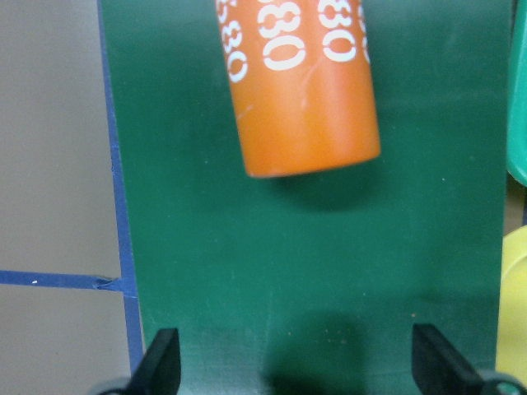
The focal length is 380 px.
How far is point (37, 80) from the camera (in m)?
0.231
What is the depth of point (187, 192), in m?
0.156
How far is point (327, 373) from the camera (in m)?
0.163
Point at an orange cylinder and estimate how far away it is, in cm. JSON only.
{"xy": [297, 59], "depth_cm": 10.2}
